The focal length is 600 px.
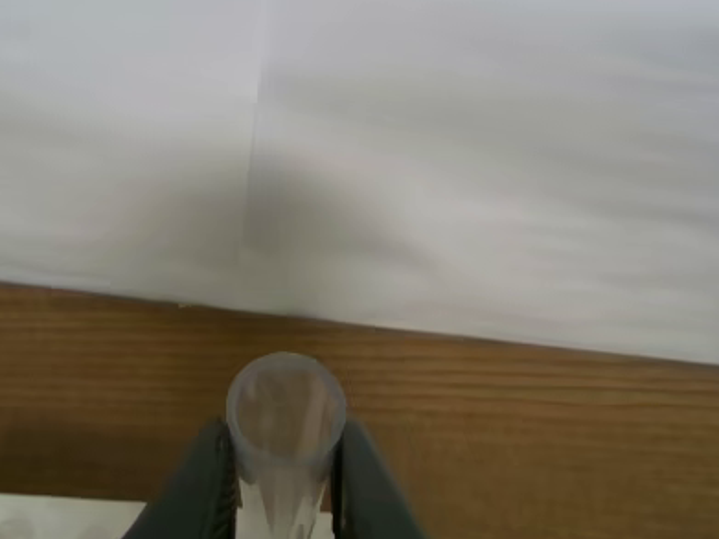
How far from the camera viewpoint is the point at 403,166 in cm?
29.0

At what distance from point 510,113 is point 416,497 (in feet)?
0.67

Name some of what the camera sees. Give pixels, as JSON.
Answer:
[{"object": "test tube", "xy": [285, 418]}]

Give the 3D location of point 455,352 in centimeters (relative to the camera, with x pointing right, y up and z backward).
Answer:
(6.0, -5.3, -39.4)

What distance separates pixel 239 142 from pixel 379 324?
0.541ft

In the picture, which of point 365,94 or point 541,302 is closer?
point 365,94

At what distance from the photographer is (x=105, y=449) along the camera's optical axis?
30.6 centimetres

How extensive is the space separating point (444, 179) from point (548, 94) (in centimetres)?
6.0

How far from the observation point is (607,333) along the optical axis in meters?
0.40

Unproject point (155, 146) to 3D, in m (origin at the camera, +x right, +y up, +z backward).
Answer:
(-0.096, 0.058, -0.274)

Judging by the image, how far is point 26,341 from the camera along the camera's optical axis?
0.33 meters

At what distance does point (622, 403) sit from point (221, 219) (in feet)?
0.91

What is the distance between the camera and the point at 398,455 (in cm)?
34.3

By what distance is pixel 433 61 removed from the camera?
0.25m

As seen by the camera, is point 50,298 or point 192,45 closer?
point 192,45

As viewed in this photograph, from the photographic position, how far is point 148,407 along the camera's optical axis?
325 mm

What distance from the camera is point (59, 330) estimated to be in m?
0.34
